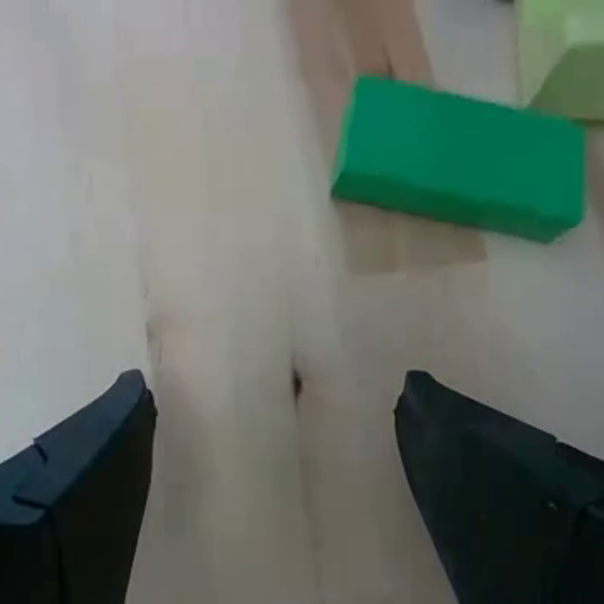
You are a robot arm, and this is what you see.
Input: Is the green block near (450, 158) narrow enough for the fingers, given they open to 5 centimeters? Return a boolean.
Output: true
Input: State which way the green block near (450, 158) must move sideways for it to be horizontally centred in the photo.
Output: left
